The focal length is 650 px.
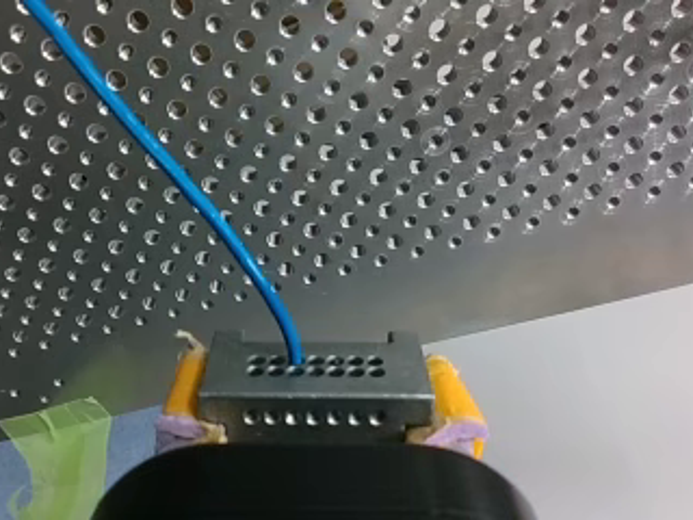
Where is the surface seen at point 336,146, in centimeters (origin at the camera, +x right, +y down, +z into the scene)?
(-0.5, -5.4, 31.2)

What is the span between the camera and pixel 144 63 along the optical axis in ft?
0.93

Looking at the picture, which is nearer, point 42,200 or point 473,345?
point 42,200

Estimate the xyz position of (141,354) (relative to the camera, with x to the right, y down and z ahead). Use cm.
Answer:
(-12.2, 5.6, 38.1)

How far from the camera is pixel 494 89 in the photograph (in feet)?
0.99

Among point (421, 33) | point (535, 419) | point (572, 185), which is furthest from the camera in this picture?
point (535, 419)

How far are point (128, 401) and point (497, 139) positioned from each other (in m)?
0.27

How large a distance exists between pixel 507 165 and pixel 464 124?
0.03m

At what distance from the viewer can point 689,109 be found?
31.5 centimetres

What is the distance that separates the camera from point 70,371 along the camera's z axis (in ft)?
1.26

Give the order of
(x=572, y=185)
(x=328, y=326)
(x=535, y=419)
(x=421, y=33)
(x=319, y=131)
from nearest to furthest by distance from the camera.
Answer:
(x=421, y=33) → (x=319, y=131) → (x=572, y=185) → (x=328, y=326) → (x=535, y=419)

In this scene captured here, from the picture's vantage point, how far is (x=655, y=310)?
38.8 cm

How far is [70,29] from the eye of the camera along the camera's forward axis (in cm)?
27.2

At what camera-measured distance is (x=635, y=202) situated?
0.34m

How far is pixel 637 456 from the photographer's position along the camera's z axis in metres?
0.47

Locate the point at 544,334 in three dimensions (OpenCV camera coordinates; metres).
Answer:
(0.117, 0.044, 0.394)

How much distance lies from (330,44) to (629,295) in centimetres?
22.3

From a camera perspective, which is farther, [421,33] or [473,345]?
[473,345]

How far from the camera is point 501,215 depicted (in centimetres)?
34.1

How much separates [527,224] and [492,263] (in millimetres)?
28

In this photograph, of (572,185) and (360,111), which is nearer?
(360,111)

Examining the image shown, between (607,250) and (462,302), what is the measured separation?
0.08 meters

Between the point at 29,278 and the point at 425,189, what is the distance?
215 millimetres
